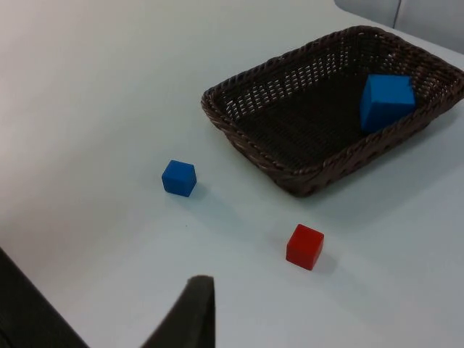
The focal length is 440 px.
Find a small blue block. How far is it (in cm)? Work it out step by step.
Position in the image: (179, 177)
Edge pixels: (162, 174), (196, 182)
Size in the image = sqrt((196 - 162)^2 + (182 - 174)^2) = 35 px
Real size: about 4.1 cm
Depth = focal length * real size / size in the image = 440 * 4.1 / 35 = 51.5 cm
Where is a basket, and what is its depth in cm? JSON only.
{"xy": [287, 112], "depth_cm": 58.8}
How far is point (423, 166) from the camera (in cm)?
53.8
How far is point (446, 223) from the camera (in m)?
0.481
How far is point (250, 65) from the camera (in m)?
0.690
